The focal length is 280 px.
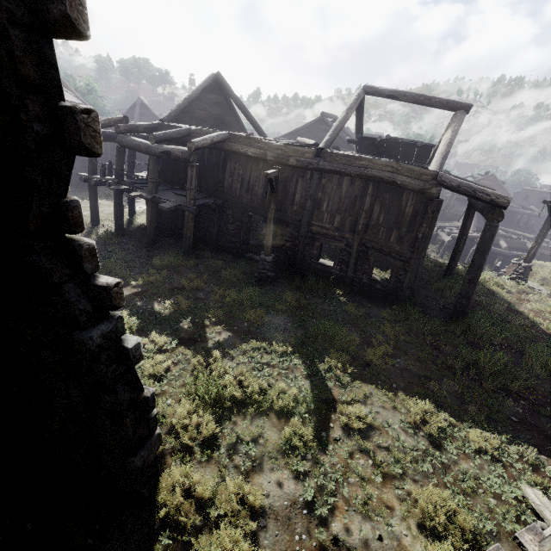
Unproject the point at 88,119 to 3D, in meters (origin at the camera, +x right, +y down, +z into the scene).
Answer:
(-1.59, -1.33, 2.34)

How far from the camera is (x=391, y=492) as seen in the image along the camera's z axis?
17.0ft

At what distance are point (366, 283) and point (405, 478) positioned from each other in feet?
25.7

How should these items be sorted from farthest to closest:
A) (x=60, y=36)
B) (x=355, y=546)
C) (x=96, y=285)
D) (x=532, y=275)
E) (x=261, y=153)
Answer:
1. (x=532, y=275)
2. (x=261, y=153)
3. (x=355, y=546)
4. (x=96, y=285)
5. (x=60, y=36)

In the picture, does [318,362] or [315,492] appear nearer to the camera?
[315,492]

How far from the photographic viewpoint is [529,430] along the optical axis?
22.3ft

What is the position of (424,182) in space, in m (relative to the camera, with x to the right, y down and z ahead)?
(5.48, -3.39, 10.10)

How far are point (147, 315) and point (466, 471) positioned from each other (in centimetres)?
931

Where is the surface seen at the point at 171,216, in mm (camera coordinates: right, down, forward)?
(-6010, -3417, 15961)

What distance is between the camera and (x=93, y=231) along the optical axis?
1491 cm

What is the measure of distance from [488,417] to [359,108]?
15.0 meters

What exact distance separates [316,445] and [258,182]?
1091 centimetres

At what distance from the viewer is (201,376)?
6738 mm

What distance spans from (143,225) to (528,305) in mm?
21204

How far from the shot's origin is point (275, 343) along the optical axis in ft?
27.5

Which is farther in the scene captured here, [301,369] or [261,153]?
[261,153]

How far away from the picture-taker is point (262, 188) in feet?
42.8

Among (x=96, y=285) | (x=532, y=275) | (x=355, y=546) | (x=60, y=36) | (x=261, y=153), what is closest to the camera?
(x=60, y=36)

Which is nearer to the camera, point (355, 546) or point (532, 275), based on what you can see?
point (355, 546)

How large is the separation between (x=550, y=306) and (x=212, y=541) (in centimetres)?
1700

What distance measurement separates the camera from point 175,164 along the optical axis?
14805 mm

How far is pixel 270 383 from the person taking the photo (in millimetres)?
7082

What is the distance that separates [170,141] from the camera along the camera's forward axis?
14430 mm
